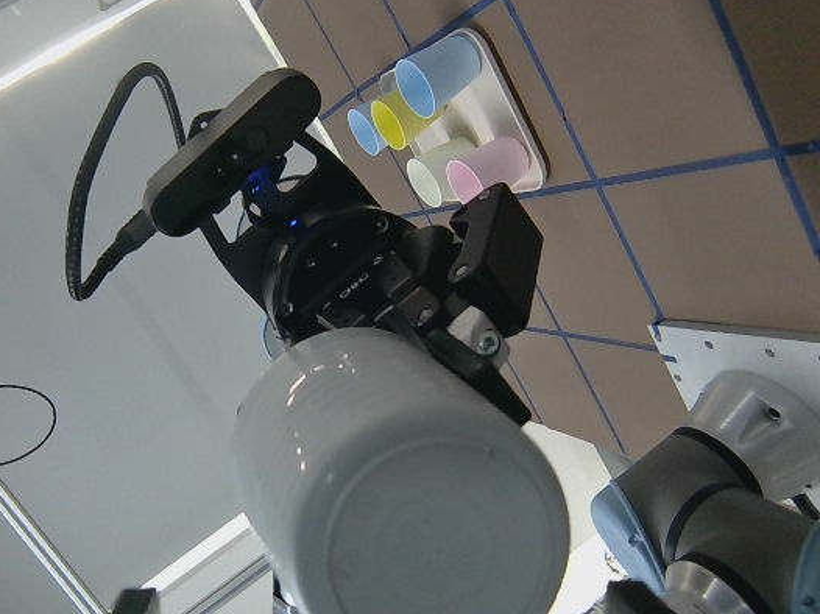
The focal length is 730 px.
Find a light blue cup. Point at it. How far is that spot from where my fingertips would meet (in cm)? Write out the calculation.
Where the fingertips would meet: at (377, 600), depth ≈ 16.0 cm
Light blue cup: at (431, 75), depth ≈ 85.4 cm
Forward = object depth - fingertip depth = 85.4 - 16.0 = 69.4 cm
Right of the fingertips ≈ 11.4 cm
Down from the fingertips ≈ -36.9 cm
Total distance = √(forward² + right² + down²) = √(69.4² + 11.4² + (-36.9)²) = 79.4 cm
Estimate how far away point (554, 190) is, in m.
0.920
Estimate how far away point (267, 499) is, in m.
0.194
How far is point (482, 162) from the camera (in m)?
0.893
